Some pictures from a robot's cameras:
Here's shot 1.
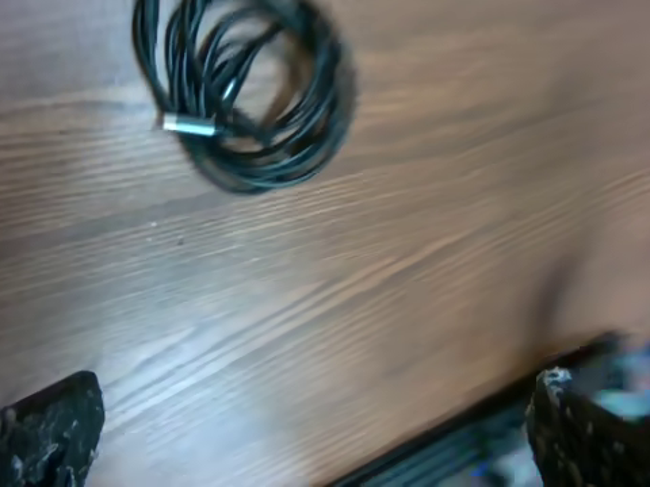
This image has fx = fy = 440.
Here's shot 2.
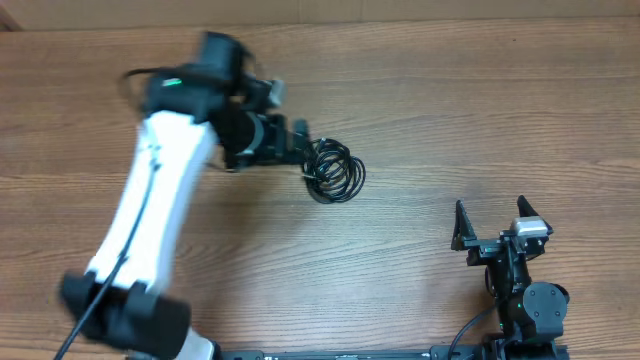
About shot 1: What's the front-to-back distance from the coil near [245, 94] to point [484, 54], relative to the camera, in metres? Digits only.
0.075
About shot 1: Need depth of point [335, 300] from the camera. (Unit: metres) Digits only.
0.356
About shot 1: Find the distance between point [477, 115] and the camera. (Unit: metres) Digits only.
0.369
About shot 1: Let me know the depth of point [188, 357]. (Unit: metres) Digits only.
0.313
